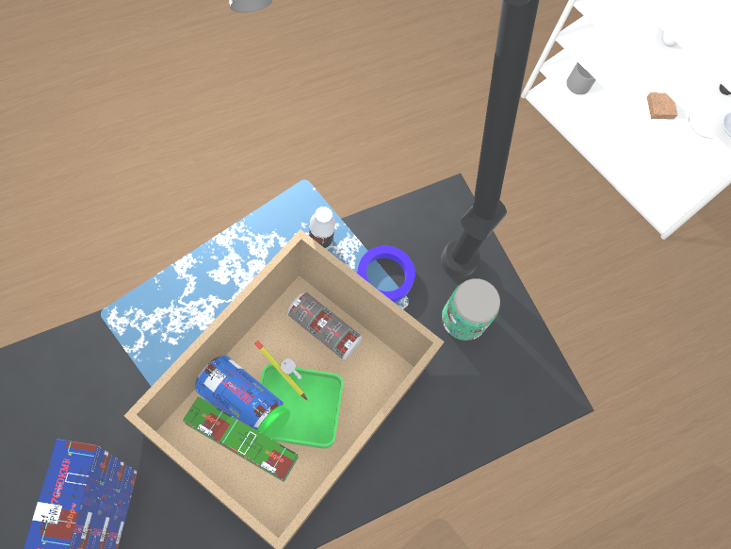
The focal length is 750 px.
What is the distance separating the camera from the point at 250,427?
115.3 cm

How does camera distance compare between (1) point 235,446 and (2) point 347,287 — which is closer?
(1) point 235,446

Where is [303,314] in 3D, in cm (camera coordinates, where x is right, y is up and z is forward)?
(-10.8, -7.0, 130.8)

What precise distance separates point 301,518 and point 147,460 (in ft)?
1.058

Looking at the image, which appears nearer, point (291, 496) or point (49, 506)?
point (49, 506)

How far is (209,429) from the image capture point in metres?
1.150

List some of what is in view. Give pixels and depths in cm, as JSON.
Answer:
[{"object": "bottle", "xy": [322, 226], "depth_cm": 132.5}, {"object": "jar", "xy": [241, 396], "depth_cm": 119.8}, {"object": "box", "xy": [240, 439], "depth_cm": 114.6}]

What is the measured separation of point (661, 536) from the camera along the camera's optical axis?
77.22 inches

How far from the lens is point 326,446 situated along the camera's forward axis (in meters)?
1.256

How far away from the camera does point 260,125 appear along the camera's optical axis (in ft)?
7.498

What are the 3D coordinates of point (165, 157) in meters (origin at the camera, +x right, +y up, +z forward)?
(-0.593, 0.348, 2.214)

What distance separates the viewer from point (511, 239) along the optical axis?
2.233m

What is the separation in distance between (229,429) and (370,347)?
1.032 ft

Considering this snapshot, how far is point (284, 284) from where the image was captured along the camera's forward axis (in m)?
1.339

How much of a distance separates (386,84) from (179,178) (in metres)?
0.722

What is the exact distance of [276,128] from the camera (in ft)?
7.505

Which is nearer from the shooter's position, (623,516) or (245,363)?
(245,363)

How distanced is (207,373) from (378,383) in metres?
0.302
